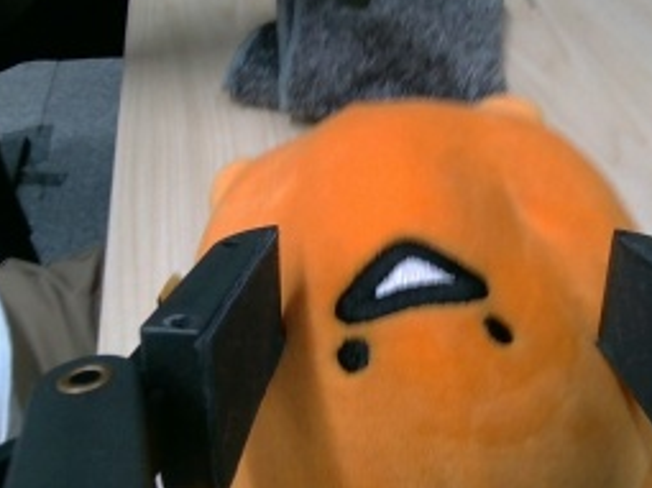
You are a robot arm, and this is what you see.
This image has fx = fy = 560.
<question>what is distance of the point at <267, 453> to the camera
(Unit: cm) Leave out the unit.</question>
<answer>9.9</answer>
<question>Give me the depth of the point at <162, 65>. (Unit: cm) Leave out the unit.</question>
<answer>35.0</answer>
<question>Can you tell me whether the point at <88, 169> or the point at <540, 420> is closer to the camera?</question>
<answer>point at <540, 420></answer>
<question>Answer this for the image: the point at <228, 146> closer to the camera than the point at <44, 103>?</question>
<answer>Yes.</answer>
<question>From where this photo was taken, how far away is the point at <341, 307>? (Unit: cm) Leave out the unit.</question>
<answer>10.0</answer>
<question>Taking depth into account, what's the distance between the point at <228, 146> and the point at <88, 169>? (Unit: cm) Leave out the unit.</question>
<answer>117.1</answer>
